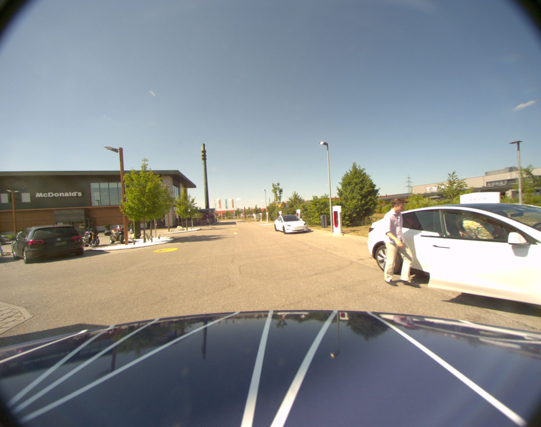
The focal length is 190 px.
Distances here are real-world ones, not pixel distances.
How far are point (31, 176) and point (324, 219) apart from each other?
4007 centimetres

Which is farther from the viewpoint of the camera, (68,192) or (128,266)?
(68,192)

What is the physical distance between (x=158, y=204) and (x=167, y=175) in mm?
21067

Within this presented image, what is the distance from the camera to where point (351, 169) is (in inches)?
743

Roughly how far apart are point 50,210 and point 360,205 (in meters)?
42.0

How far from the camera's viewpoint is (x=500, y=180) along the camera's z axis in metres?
49.4

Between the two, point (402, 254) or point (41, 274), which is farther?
point (41, 274)

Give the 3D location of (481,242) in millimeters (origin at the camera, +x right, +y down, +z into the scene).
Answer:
(3553, 456, 3214)

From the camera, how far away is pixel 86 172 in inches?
1090

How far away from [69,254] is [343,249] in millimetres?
12199

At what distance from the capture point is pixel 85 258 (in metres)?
9.10

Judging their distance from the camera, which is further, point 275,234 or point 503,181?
point 503,181

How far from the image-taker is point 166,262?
24.0ft

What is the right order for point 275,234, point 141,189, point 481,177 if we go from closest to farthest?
point 141,189 → point 275,234 → point 481,177

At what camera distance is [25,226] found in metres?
27.7

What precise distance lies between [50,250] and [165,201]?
20.7 feet

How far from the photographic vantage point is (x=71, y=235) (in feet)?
28.5

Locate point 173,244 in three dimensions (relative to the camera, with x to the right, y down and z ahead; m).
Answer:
(-6.26, 1.81, 12.16)

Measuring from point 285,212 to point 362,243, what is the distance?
21.9 meters

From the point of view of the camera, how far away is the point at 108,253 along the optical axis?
1002 cm

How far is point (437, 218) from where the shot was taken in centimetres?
371

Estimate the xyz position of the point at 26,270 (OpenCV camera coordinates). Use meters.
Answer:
(-9.54, 2.15, 7.40)

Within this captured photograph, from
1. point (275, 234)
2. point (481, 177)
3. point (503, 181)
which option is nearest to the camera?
point (275, 234)
